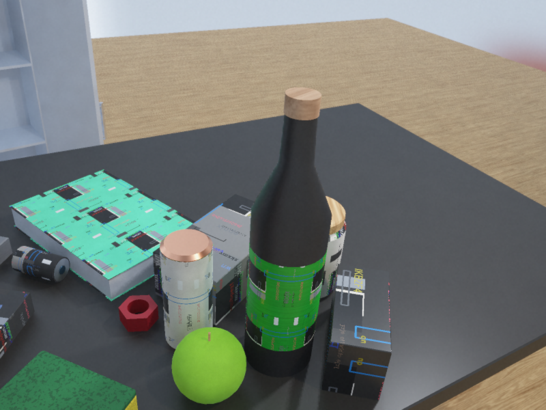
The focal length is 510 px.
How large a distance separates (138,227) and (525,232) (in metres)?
0.599

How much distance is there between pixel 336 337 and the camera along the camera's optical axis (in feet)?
1.661

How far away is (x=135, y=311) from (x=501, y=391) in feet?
4.624

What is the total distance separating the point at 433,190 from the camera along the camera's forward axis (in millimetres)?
917

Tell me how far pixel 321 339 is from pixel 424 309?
147mm

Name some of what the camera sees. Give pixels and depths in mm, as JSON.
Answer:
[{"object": "nut", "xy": [136, 307], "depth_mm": 611}, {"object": "battery", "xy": [40, 264], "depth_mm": 636}, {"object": "bottle", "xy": [288, 247], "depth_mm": 458}, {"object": "can", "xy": [186, 283], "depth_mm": 513}]

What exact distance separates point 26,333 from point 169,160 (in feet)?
1.460

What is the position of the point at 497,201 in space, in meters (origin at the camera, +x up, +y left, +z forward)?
(0.005, -0.392, 0.898)

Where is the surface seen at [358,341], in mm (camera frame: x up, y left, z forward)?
(-133, -84, 504)

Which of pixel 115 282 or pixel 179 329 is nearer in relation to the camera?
pixel 179 329

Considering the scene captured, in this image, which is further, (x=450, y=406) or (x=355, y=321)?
(x=450, y=406)

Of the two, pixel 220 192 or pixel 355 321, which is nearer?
pixel 355 321

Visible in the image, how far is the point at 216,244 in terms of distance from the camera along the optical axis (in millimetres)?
629

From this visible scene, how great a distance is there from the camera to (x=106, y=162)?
92.6 cm

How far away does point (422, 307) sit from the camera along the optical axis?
0.656 m

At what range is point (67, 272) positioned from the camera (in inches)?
26.05

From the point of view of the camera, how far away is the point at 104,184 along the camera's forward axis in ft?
2.603

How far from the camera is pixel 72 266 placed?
2.198 ft
